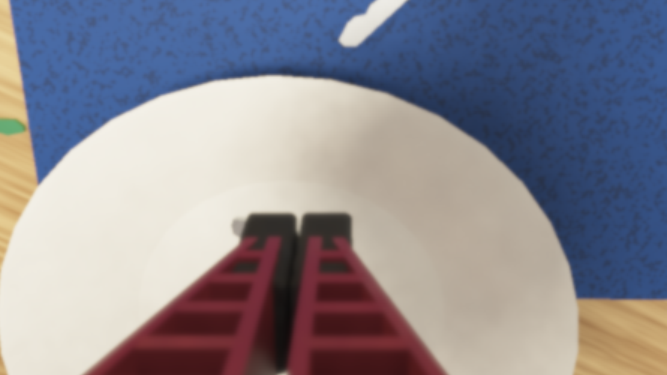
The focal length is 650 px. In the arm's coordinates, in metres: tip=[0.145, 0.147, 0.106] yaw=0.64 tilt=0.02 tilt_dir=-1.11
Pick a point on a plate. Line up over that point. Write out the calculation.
Plate: at (299, 159)
Where the gripper would land: (318, 115)
Gap right in the image ≈ -0.008 m
Gap up in the image ≈ -0.020 m
Image right, in the arm's axes = (cos(yaw), sin(yaw)) = (cos(0.64), sin(0.64)) = (0.802, 0.597)
Image up, in the arm's axes = (-sin(yaw), cos(yaw)) = (-0.597, 0.802)
Move = gap right × image right + gap up × image up = -0.008 × (0.802, 0.597) + (-0.020) × (-0.597, 0.802) = (0.006, -0.021) m
Target = tip + move = (0.145, 0.147) + (0.006, -0.021) = (0.151, 0.126) m
Distance to move = √(0.006² + (-0.021)²) = 0.022 m
Lined up already (within 0.02 m)? 0.022 ≥ 0.02, so no
